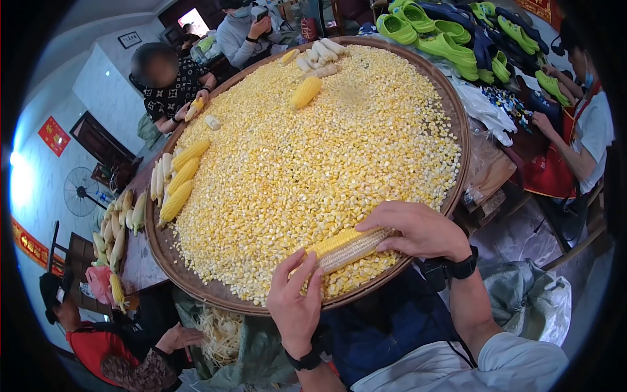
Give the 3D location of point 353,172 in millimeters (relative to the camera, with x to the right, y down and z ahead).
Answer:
(83, -42, 433)

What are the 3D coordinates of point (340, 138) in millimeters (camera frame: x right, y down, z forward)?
(67, -142, 521)

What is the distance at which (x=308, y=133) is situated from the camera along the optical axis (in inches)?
21.54

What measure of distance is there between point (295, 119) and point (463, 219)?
597 millimetres

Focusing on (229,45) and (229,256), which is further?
(229,45)

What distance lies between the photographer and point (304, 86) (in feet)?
1.939

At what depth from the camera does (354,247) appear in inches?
12.72

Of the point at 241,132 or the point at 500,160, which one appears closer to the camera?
the point at 500,160

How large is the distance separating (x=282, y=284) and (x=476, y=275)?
0.321 metres

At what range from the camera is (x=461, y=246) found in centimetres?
22.4

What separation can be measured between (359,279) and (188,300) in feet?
2.698

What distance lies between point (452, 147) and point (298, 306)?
18.12 inches

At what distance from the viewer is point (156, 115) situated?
88.2 centimetres

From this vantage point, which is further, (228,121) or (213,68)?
(213,68)

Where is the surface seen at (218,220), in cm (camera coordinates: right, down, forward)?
(-26.2, 7.9, 49.8)

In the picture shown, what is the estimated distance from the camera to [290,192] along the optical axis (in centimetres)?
48.1

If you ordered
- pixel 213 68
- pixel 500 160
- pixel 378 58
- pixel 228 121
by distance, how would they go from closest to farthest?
pixel 500 160 → pixel 378 58 → pixel 228 121 → pixel 213 68

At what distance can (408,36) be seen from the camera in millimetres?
506

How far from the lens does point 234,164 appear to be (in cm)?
58.8

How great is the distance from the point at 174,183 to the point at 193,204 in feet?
0.512

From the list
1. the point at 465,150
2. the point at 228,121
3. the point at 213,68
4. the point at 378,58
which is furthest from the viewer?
the point at 213,68

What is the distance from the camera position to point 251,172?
542 mm

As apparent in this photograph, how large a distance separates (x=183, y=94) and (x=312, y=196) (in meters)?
1.079
